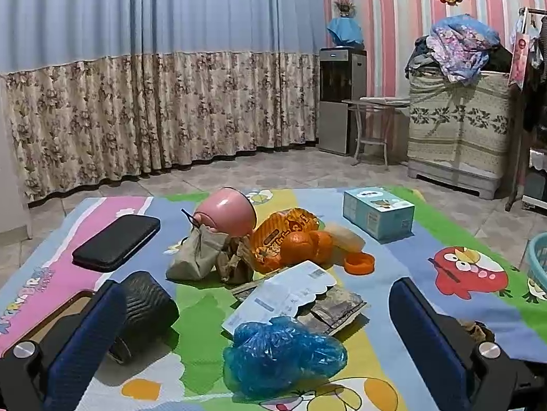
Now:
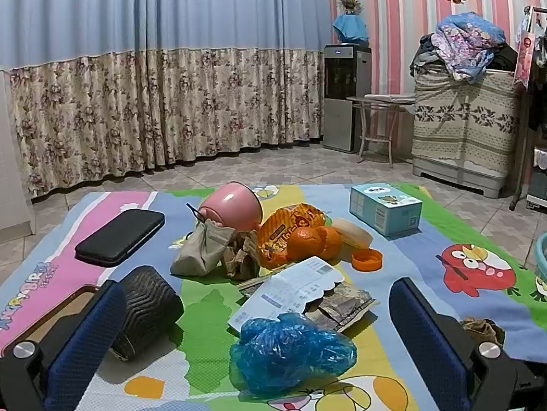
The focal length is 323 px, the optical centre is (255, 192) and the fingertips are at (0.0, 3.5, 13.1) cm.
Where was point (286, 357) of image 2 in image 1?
[277, 360]
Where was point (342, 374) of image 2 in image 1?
[333, 375]
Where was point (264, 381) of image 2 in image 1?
[257, 382]
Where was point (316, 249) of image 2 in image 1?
[309, 253]
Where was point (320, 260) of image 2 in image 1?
[313, 263]
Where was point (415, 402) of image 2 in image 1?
[405, 403]
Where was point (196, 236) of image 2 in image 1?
[190, 241]
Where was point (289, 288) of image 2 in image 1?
[282, 292]
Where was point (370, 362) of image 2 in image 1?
[361, 364]
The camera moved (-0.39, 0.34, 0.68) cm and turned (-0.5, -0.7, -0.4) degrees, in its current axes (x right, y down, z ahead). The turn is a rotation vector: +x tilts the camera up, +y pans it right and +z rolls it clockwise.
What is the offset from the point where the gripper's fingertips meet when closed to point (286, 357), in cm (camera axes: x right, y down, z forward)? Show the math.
Same point in image 1: (277, 360)
Lens distortion: too large to triangulate
Estimated depth ≈ 20.0 cm
Right of the camera ≈ 2.1 cm
Down from the camera ≈ 11.3 cm
Offset = (right, down, depth) − fingertips = (2.1, 11.3, 20.0) − (0.0, 3.5, 13.1) = (2.1, 7.8, 6.9) cm
If I closed now, would that point be between the fingertips? no
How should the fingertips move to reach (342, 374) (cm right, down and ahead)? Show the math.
Same point in image 1: (333, 375)
Lens distortion: too large to triangulate
Estimated depth ≈ 20.9 cm
Right of the camera ≈ 6.5 cm
Down from the camera ≈ 13.7 cm
Offset = (right, down, depth) − fingertips = (6.5, 13.7, 20.9) − (0.0, 3.5, 13.1) = (6.5, 10.2, 7.8) cm
If I closed now, would that point be between the fingertips? no
